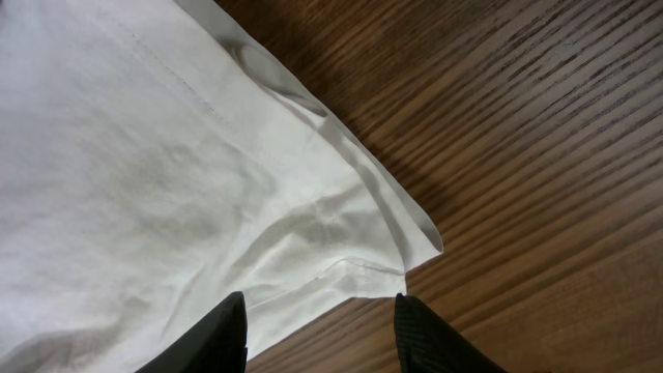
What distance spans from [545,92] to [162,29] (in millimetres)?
148

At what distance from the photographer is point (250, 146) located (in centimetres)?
14.1

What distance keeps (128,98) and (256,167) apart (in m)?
0.056

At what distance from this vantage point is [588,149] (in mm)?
146

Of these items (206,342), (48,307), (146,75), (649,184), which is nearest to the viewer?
(206,342)

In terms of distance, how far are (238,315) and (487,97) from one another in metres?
0.121

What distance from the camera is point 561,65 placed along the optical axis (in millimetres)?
128

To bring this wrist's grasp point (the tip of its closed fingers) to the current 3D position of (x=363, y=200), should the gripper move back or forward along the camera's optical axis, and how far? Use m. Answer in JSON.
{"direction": "forward", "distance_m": 0.057}

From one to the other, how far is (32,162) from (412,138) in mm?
165

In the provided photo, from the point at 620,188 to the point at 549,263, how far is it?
51mm

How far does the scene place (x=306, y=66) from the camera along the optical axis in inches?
5.00

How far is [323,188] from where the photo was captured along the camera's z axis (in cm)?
15.1

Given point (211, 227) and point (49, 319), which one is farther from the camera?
point (49, 319)

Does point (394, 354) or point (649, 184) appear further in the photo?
point (394, 354)

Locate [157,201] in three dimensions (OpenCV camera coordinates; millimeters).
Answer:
(-79, 7, 155)

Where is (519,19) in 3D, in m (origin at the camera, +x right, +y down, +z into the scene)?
(0.069, -0.060, 0.120)

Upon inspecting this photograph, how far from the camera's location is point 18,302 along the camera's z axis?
0.187 metres

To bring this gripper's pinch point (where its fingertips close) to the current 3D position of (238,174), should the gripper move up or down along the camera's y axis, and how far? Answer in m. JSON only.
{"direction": "up", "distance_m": 0.040}

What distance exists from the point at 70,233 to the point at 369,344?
0.585 feet

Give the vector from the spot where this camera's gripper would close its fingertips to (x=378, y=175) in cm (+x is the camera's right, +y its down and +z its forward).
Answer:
(2.2, -3.9, 5.0)

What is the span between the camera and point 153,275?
17.9 centimetres

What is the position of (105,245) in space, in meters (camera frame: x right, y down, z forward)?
(-0.112, 0.030, 0.167)

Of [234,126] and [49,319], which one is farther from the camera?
[49,319]

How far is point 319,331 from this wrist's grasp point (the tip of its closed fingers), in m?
0.124

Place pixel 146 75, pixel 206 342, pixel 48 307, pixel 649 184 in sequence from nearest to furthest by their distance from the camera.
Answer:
pixel 206 342 < pixel 146 75 < pixel 649 184 < pixel 48 307

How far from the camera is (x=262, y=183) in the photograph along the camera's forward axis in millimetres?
151

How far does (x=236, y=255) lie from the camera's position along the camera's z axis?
6.75 inches
